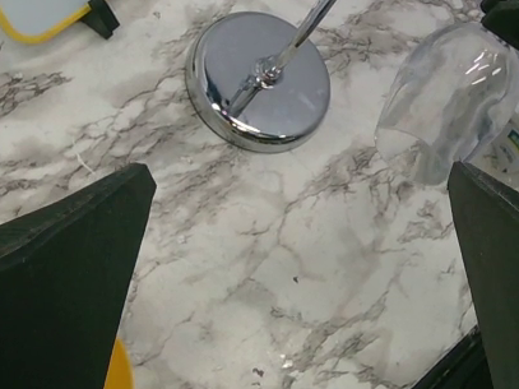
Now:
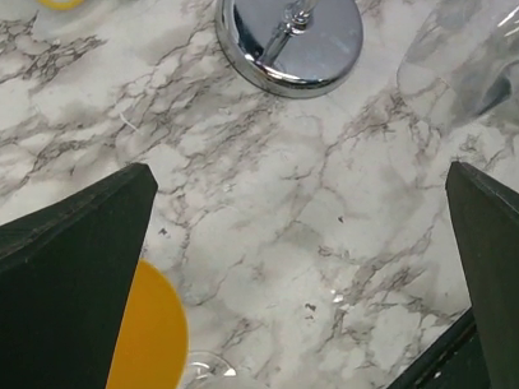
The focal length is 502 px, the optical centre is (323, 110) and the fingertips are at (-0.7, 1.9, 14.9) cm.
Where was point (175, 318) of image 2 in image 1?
[122, 377]
